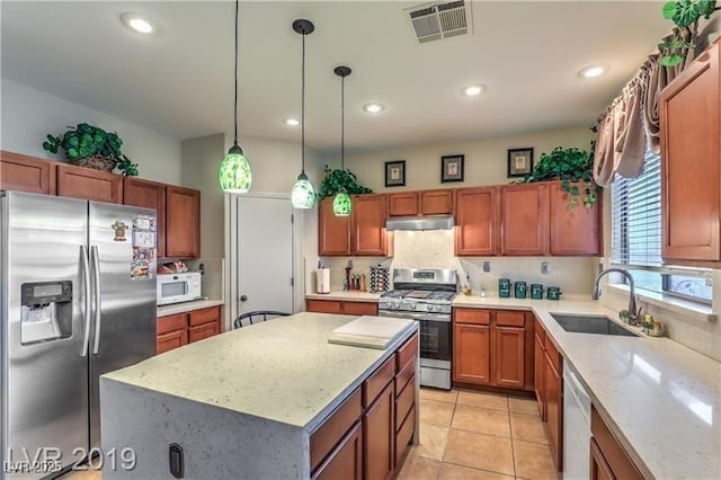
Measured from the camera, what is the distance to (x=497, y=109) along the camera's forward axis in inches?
125

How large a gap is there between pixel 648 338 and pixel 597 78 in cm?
188

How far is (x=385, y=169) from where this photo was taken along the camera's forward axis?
4516mm

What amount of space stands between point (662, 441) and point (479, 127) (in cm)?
321

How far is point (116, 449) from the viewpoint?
1.47 meters

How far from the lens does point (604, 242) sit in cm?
332

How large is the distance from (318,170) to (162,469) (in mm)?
3757

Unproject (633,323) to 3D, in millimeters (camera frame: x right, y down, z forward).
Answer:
(1878, 577, 2355)

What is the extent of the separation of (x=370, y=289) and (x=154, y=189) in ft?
8.75

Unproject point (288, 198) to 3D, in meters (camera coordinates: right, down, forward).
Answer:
(-0.87, -0.50, 4.17)

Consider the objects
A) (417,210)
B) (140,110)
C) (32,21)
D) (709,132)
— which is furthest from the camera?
(417,210)

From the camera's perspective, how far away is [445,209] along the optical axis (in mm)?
3932

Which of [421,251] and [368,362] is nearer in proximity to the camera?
[368,362]

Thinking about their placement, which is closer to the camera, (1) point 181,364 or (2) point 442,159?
(1) point 181,364

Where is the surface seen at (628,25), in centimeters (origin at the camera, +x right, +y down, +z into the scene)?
(154, -123, 197)

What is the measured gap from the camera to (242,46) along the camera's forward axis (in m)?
2.20

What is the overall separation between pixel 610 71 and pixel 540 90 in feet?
1.53

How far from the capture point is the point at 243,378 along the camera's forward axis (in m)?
1.47

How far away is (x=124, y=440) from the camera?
1.44m

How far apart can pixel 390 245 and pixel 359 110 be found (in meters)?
1.73

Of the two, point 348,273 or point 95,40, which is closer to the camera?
point 95,40

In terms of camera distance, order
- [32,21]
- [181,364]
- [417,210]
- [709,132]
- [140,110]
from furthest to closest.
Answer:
[417,210] → [140,110] → [32,21] → [181,364] → [709,132]

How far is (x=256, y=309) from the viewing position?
394 centimetres
